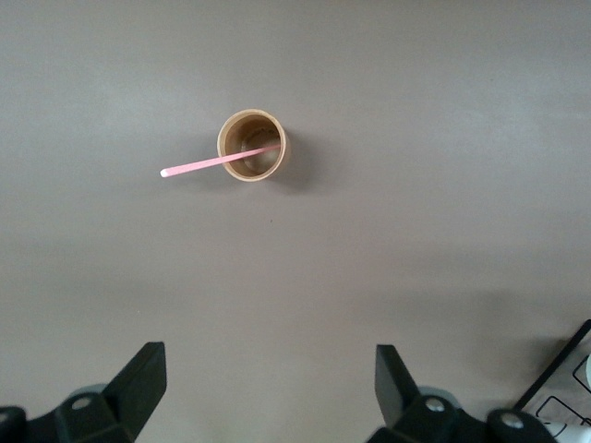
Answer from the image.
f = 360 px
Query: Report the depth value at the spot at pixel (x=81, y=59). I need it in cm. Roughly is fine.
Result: The spot at pixel (x=81, y=59) sits about 51 cm away.
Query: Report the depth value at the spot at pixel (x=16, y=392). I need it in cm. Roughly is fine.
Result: The spot at pixel (x=16, y=392) sits about 62 cm away.
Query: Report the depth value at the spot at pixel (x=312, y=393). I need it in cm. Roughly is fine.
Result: The spot at pixel (x=312, y=393) sits about 60 cm away.
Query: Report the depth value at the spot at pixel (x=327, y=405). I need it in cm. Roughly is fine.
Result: The spot at pixel (x=327, y=405) sits about 60 cm away.
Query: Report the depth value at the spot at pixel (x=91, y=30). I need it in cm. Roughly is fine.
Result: The spot at pixel (x=91, y=30) sits about 51 cm away.
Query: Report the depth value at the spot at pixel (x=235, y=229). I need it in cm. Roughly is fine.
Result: The spot at pixel (x=235, y=229) sits about 55 cm away.
